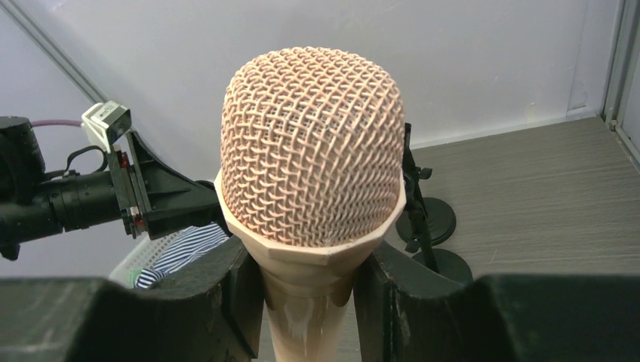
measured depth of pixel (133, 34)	76.8cm.
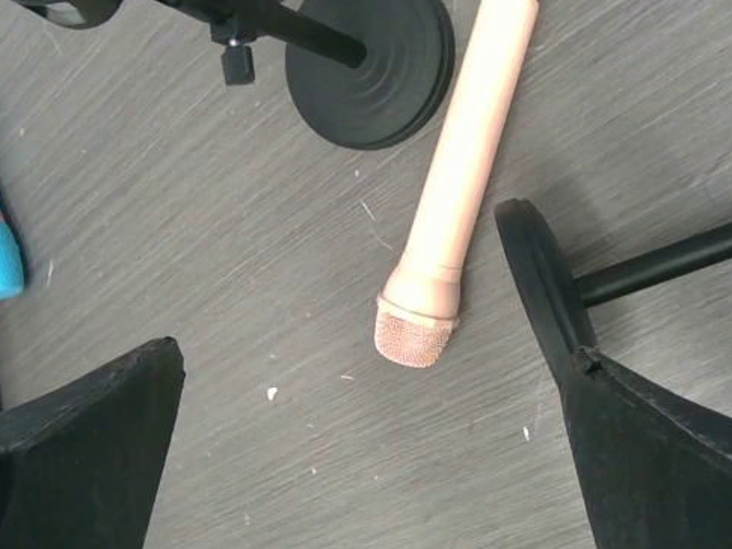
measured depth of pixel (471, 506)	41.1cm.
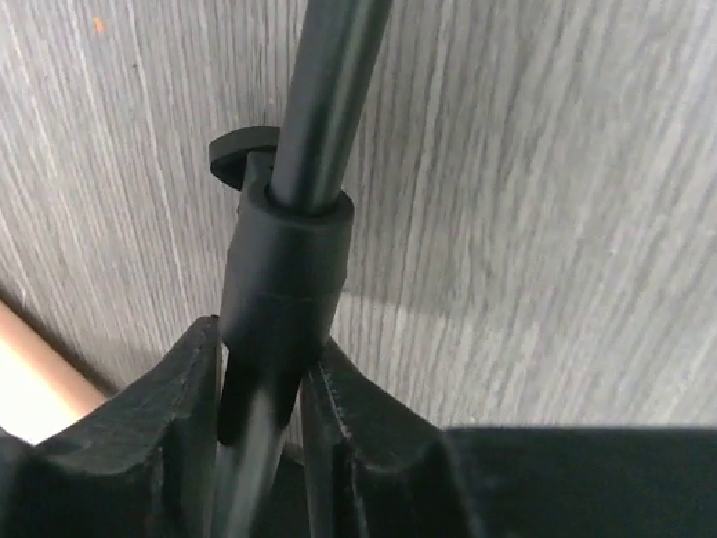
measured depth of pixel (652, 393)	16.1cm.
